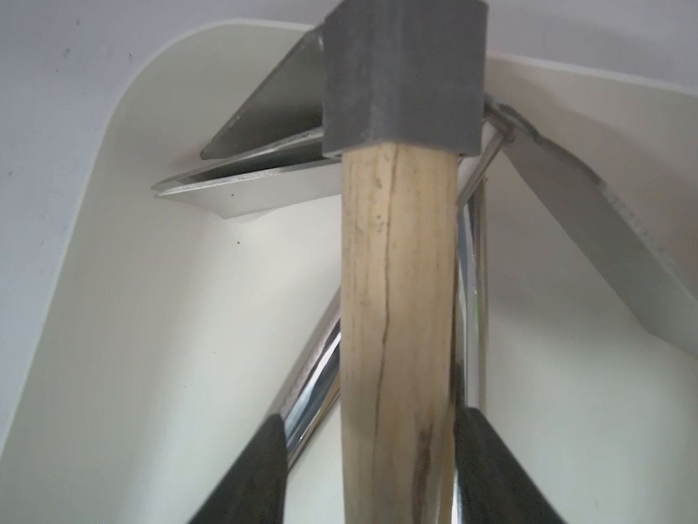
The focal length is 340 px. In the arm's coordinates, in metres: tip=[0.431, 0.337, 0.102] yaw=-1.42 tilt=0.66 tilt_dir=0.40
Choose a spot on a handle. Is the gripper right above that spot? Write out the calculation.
Handle: at (398, 179)
Going straight down, the gripper lands at: (370, 364)
Error right in the picture ≈ 0.018 m
Error up in the picture ≈ 0.055 m
Picture right, in the arm's axes = (cos(yaw), sin(yaw)) = (cos(-1.42), sin(-1.42)) = (0.150, -0.989)
Picture up, in the arm's axes = (-sin(yaw), cos(yaw)) = (0.989, 0.150)
Move = error right × picture right + error up × picture up = 0.018 × (0.150, -0.989) + 0.055 × (0.989, 0.150) = (0.057, -0.010) m
New position = tip + move = (0.431, 0.337) + (0.057, -0.010) = (0.488, 0.327) m
Length of the move = √(0.057² + (-0.010)²) = 0.058 m
Lined up (within 0.02 m)? 0.058 ≥ 0.02, so no
